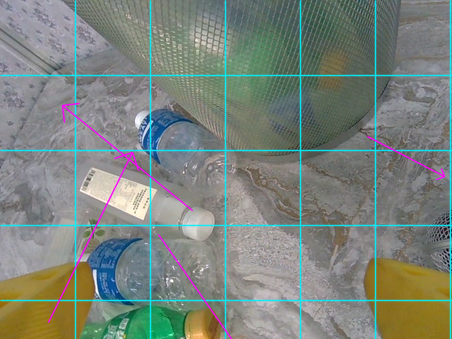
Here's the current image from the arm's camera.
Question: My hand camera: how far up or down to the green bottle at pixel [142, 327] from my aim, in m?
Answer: 0.145 down

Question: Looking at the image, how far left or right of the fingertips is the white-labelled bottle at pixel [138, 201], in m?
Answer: 0.091 left

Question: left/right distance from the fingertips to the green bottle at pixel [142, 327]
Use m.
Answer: 0.072 left

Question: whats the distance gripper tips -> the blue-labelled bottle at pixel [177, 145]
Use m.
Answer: 0.214

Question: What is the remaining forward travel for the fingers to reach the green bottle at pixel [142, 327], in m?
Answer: 0.082

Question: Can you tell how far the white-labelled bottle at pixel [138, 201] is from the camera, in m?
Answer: 0.282

